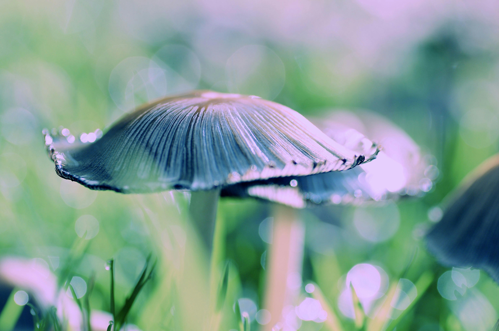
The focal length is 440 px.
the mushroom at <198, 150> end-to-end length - 0.031 m
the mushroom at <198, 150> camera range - 0.042 m
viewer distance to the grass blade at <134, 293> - 0.050 m
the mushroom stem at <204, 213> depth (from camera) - 0.052 m
